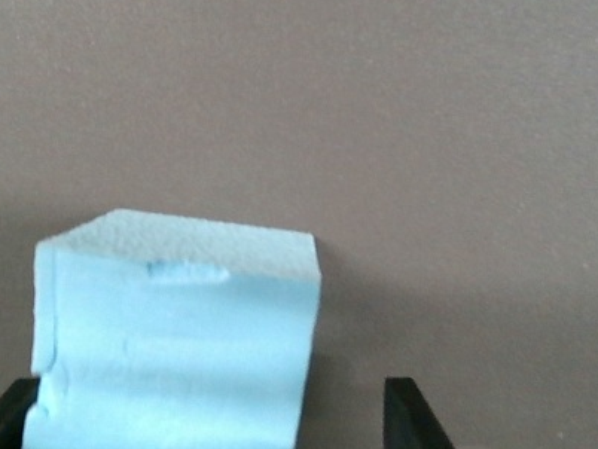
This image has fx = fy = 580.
the point at (85,234) depth value ... 13 centimetres.
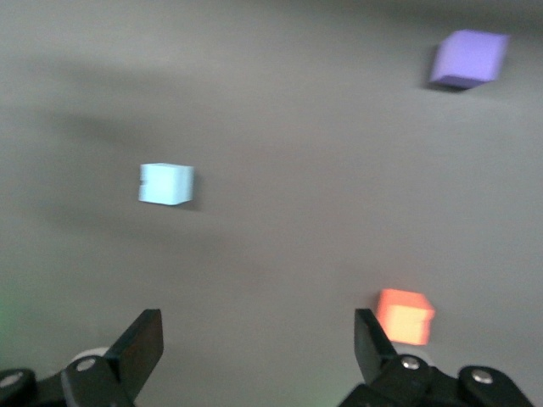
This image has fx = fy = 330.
the point at (163,269) depth value ... 63 centimetres.
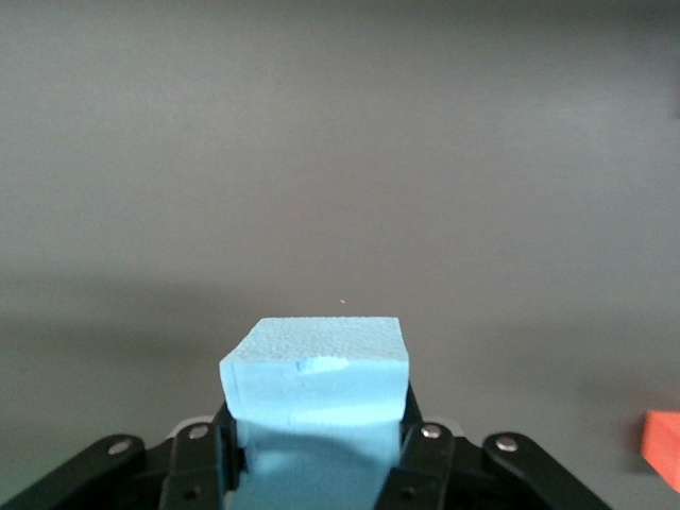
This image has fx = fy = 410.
the point at (56,87) depth value ... 49 centimetres.
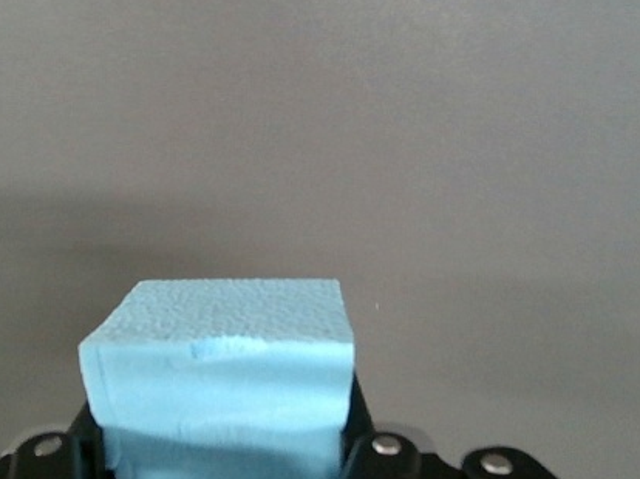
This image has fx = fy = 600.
the point at (240,215) depth value ... 37 centimetres.
